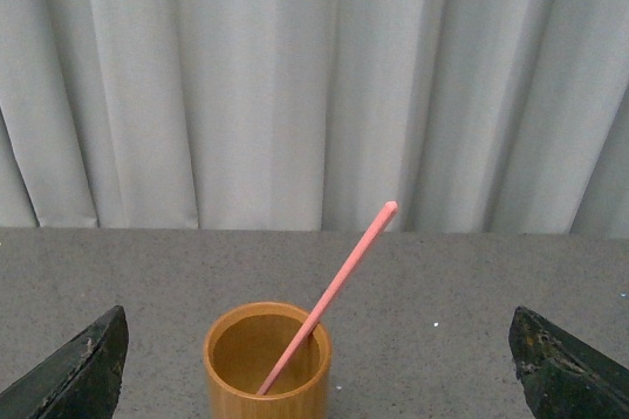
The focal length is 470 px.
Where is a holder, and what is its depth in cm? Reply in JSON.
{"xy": [267, 397], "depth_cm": 26.0}
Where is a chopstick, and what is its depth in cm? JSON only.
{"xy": [332, 292], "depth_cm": 28.8}
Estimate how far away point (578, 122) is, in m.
0.581
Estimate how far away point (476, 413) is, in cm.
39.6
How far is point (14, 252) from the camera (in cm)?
59.6
